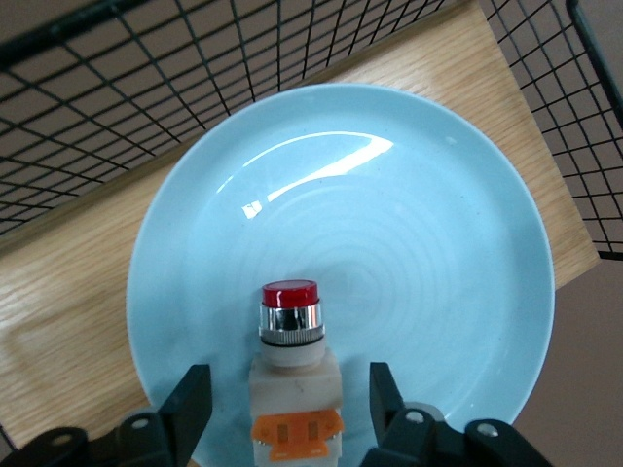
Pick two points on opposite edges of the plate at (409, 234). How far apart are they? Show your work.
True span ≈ 19.1 cm
Opposite edges: (128, 275), (553, 275)
Span in the image = 553 - 128 = 425 px
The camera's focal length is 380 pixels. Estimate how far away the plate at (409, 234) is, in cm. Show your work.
Distance from the camera = focal length · true span / span in the image = 380 · 19.1 / 425 = 17.1 cm
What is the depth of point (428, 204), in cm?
18.4
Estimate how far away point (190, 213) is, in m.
0.163
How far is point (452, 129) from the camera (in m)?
0.172
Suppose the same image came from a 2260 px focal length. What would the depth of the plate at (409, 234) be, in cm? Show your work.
Distance from the camera = focal length · true span / span in the image = 2260 · 19.1 / 425 = 101.6 cm
